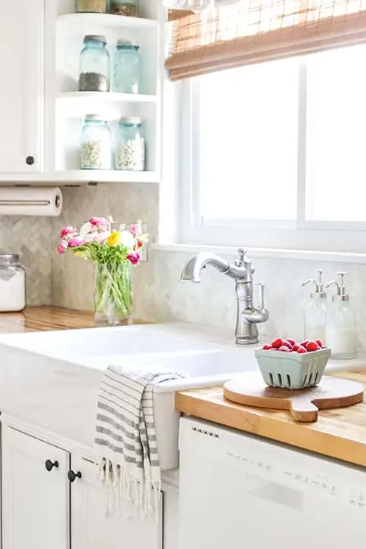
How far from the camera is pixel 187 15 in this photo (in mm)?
3213

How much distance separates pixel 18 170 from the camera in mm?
3372

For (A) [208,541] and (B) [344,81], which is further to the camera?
(B) [344,81]

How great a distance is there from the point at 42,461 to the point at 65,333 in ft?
1.62

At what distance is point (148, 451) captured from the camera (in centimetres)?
209

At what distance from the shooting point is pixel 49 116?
10.9 feet

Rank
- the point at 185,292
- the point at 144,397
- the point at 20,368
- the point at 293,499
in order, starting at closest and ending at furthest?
the point at 293,499
the point at 144,397
the point at 20,368
the point at 185,292

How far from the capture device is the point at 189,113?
3.34m

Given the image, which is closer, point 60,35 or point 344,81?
point 344,81

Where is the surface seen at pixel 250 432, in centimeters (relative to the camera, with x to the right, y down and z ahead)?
(14, 32, 187)

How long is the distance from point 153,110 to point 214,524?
5.88 ft

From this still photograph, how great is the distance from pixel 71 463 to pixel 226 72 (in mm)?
1417

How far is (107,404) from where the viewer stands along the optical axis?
219 centimetres

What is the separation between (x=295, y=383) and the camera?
6.59 ft

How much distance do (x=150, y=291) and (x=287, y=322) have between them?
2.42 ft

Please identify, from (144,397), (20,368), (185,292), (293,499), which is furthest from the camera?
(185,292)

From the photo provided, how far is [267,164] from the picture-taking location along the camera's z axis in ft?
9.98

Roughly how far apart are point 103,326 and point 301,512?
1.60 m

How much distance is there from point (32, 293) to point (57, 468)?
1.47m

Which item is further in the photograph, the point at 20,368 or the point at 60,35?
the point at 60,35

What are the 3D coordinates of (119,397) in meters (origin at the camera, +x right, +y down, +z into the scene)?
(-0.14, 0.28, 2.14)

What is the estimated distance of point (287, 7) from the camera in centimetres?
279

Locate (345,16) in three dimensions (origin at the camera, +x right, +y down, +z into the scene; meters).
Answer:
(0.44, -0.71, 2.58)
